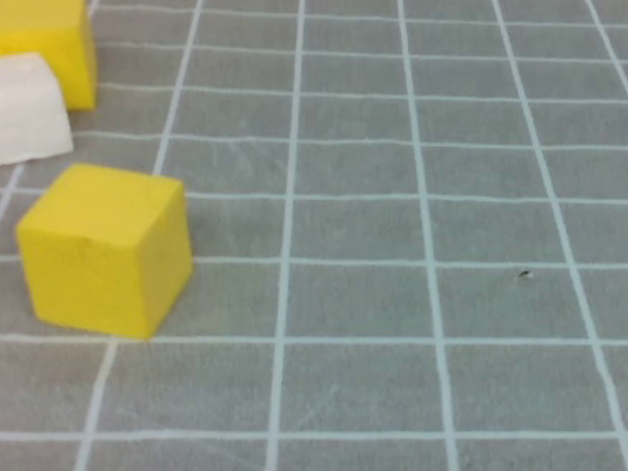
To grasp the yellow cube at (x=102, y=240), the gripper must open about 0.053 m.
